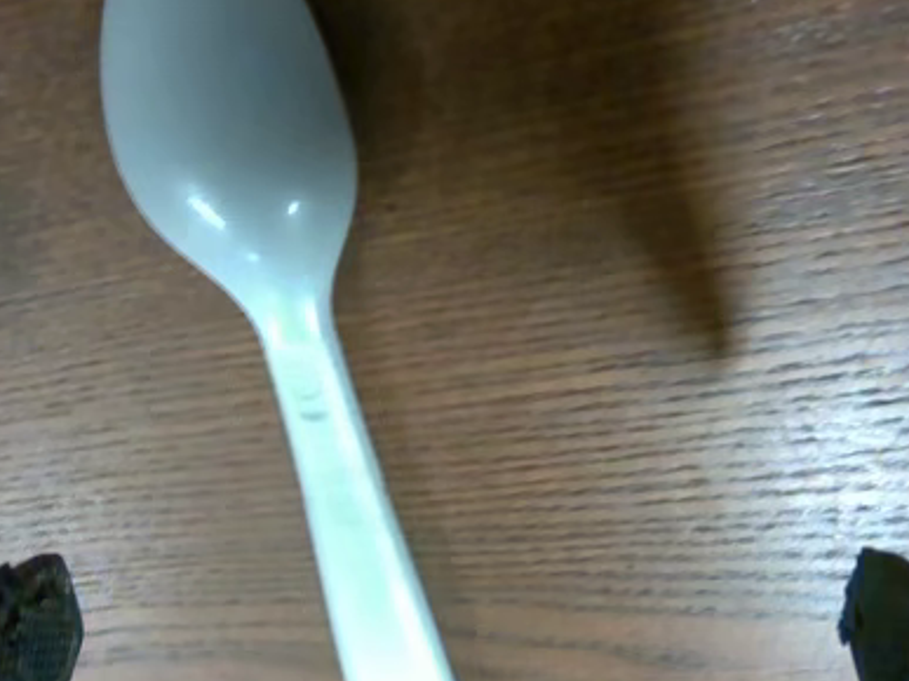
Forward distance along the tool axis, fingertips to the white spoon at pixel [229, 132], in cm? 2.2 cm
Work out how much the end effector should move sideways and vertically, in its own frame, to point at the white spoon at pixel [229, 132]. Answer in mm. 26 mm left, 53 mm up
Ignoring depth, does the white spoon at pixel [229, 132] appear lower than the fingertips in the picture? no
